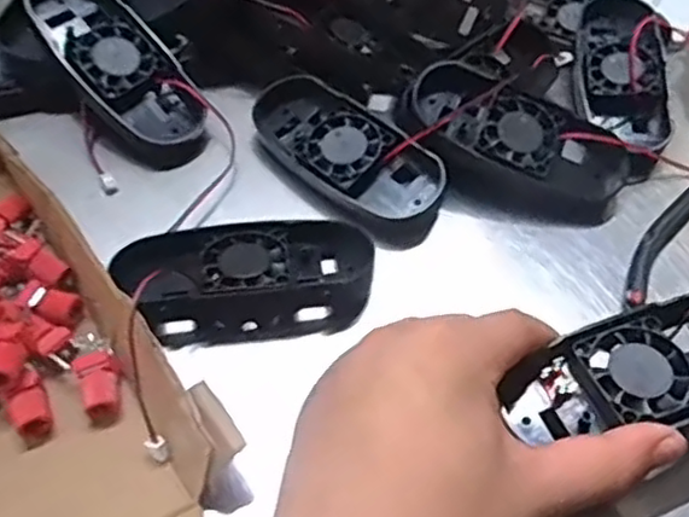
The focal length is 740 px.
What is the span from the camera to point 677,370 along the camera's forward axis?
28.2cm

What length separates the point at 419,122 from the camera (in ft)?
1.210

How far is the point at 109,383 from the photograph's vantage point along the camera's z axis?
303mm

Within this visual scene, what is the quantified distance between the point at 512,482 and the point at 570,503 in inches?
0.90

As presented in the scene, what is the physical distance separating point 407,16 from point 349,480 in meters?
0.304

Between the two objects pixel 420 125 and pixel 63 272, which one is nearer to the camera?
pixel 63 272

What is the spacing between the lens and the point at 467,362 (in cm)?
24.5

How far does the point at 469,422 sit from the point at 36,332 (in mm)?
185

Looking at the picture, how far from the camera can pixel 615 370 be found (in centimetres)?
28.1

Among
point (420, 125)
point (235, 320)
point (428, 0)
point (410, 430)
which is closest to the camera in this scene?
point (410, 430)

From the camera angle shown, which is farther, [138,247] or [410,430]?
[138,247]

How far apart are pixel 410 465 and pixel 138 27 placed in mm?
294

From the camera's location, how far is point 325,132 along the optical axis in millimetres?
387

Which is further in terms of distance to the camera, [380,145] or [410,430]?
[380,145]

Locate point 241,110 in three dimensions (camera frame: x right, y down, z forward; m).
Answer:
(-0.060, -0.087, 0.435)

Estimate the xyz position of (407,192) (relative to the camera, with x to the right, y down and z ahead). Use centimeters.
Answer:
(3.2, -3.4, 37.6)

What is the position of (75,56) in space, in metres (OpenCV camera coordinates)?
(-0.140, -0.106, 0.389)

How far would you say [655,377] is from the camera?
0.279m

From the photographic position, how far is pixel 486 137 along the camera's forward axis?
0.370m

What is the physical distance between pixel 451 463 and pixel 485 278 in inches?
6.77

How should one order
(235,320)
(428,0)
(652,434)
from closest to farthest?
(652,434), (235,320), (428,0)

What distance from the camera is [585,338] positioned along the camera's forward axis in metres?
0.290

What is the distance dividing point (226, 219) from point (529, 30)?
211 millimetres
